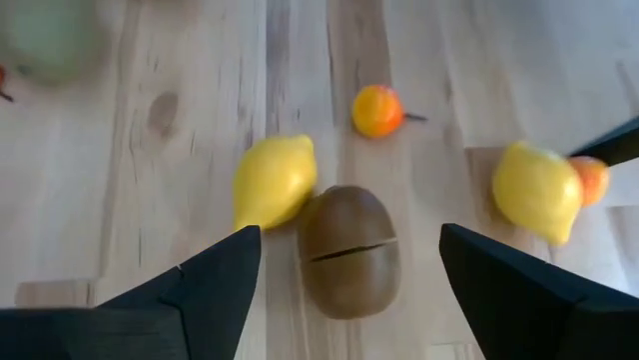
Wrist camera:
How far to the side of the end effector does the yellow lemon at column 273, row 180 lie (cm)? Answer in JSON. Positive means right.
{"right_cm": -3.7}
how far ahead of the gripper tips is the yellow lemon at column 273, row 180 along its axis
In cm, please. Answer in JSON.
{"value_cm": 5.6}
